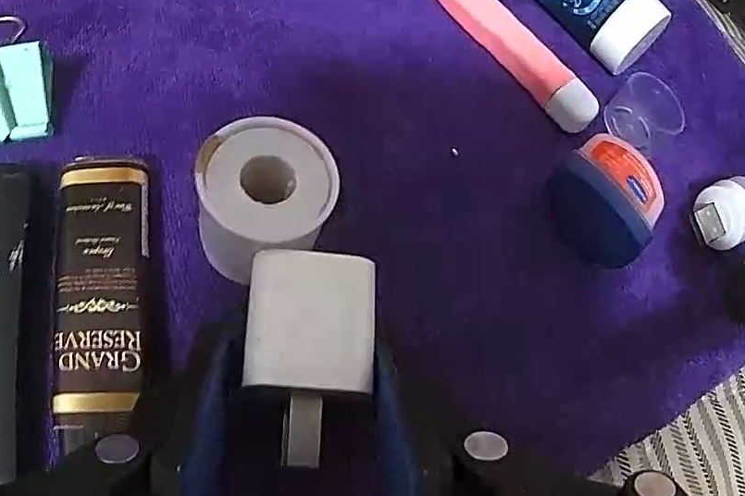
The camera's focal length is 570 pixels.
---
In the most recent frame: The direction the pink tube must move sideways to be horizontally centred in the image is left.
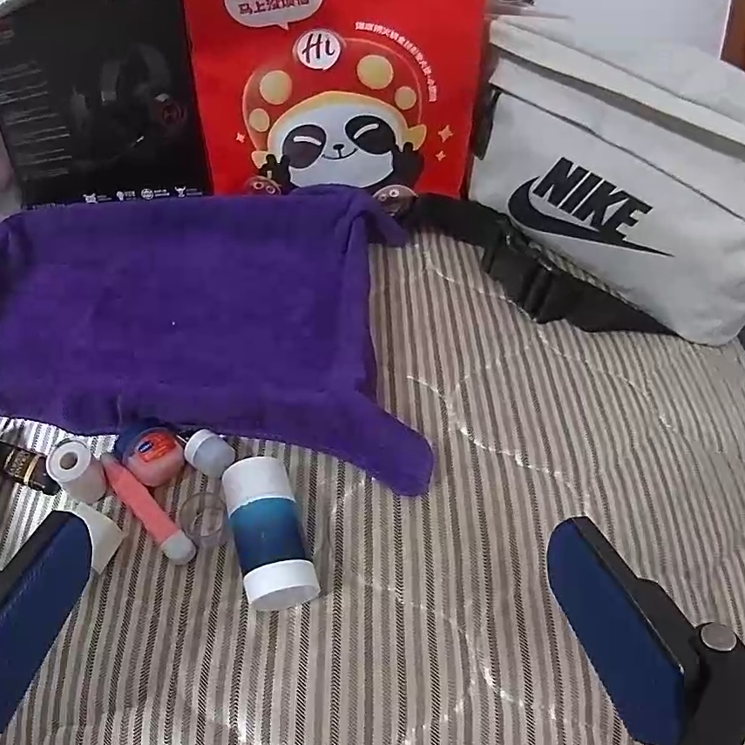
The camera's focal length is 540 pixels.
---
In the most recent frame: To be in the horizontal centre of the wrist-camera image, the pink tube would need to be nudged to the right.
